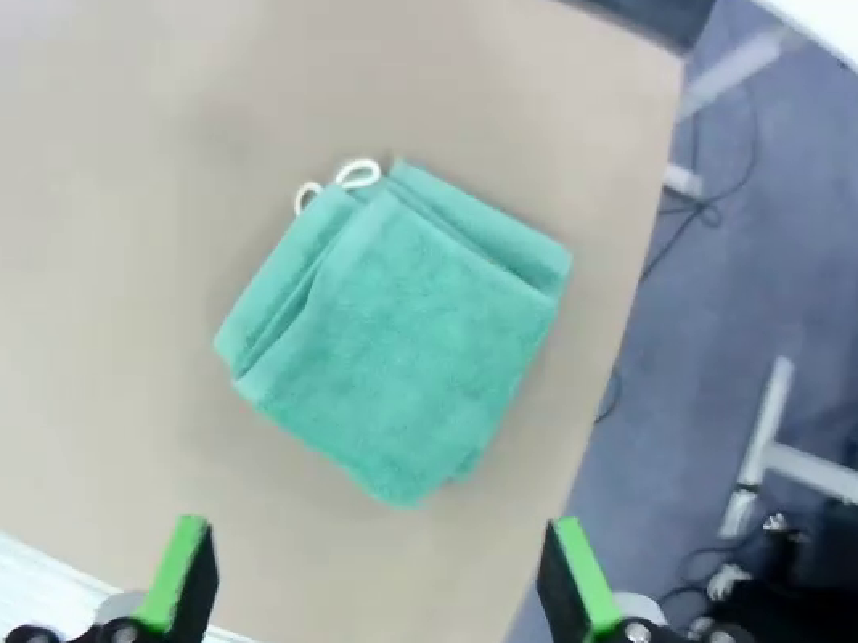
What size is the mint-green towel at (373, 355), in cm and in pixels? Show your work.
True size ≈ 21.5 cm
Opposite edges: (314, 446), (478, 199)
Size in the image = √((478 - 314)² + (446 - 199)²) = 296 px
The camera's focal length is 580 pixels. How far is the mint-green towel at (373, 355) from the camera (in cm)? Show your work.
Distance = focal length · true size / size in the image = 580 · 21.5 / 296 = 42.1 cm
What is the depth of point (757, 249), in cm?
130.9
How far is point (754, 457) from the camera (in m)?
1.337
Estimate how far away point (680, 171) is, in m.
1.261
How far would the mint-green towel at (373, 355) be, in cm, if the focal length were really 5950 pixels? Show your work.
Distance = focal length · true size / size in the image = 5950 · 21.5 / 296 = 432.2 cm
